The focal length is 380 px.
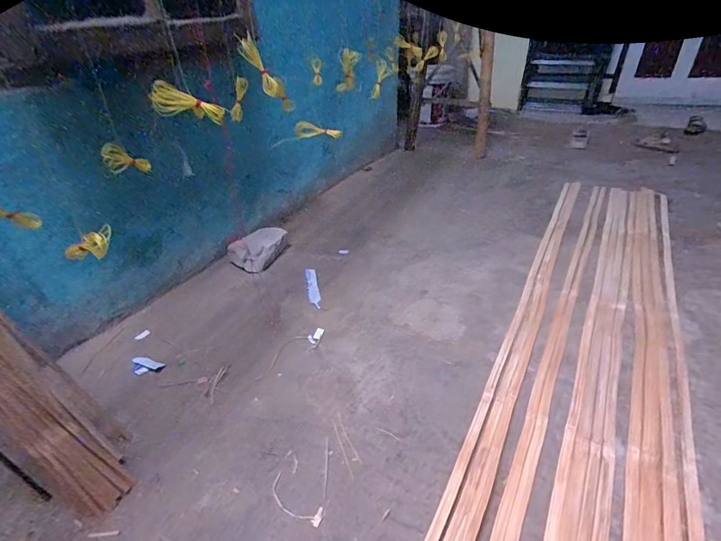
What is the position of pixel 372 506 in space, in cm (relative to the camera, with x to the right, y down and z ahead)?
(2.1, 40.3, 65.4)

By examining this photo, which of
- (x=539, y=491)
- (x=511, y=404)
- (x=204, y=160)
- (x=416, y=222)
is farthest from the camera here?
(x=416, y=222)

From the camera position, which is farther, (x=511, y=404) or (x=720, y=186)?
(x=720, y=186)

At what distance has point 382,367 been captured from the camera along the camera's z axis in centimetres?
90.5

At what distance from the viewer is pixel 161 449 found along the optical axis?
30.28 inches

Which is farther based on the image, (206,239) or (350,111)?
(350,111)

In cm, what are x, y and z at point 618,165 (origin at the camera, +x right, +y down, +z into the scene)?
(128.2, -51.9, 189.8)

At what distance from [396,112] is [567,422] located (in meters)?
1.693

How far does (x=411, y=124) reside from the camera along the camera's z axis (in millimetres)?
2159

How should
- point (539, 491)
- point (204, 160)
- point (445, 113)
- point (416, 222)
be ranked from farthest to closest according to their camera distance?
point (445, 113) > point (416, 222) > point (204, 160) > point (539, 491)

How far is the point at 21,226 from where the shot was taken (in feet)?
2.334

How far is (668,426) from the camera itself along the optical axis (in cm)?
73.3

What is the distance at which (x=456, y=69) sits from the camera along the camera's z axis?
2.406 m

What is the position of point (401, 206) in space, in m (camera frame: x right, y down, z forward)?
(0.174, -0.275, 1.638)

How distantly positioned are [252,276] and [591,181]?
1.568 meters

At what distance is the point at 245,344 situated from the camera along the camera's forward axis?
98.8cm

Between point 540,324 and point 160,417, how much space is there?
0.936 metres

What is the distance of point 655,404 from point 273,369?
82.0 centimetres

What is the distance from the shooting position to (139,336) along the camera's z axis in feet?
3.409

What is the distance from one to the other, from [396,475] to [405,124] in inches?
74.13

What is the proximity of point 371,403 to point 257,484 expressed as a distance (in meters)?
0.269

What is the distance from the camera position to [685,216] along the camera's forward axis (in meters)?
1.417

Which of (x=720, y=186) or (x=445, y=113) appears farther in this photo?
(x=445, y=113)
